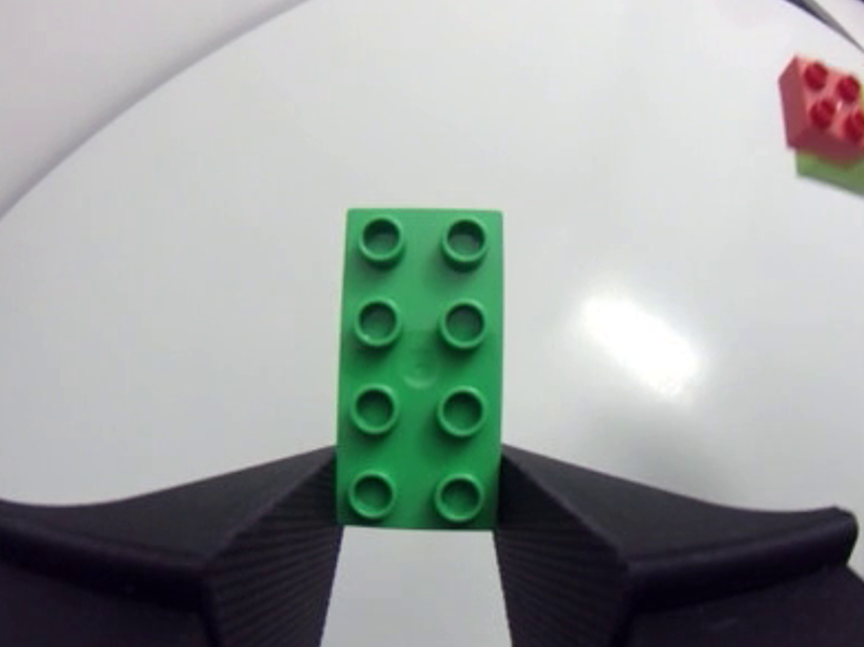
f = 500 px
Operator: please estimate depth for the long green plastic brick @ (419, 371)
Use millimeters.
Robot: 94 mm
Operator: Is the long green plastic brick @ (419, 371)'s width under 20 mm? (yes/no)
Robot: No
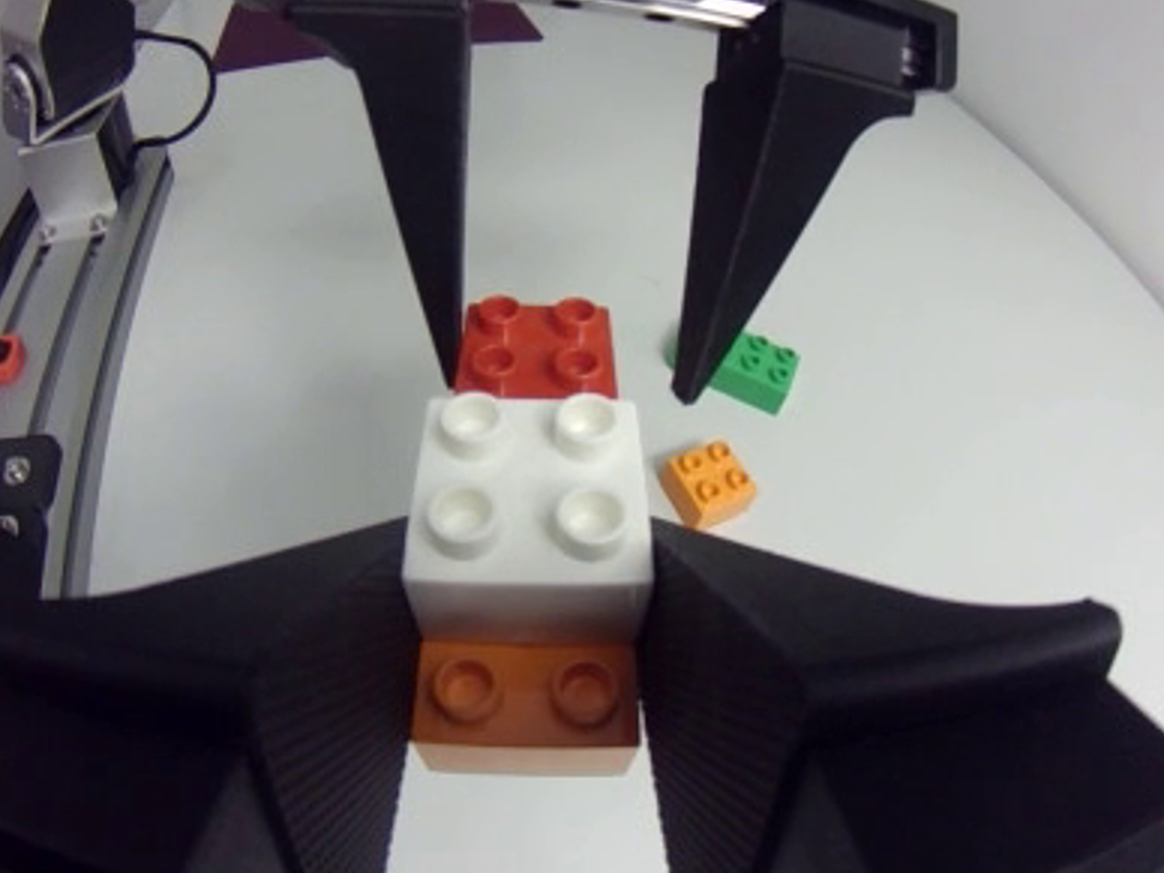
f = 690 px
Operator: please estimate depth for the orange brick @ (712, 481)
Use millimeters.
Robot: 287 mm
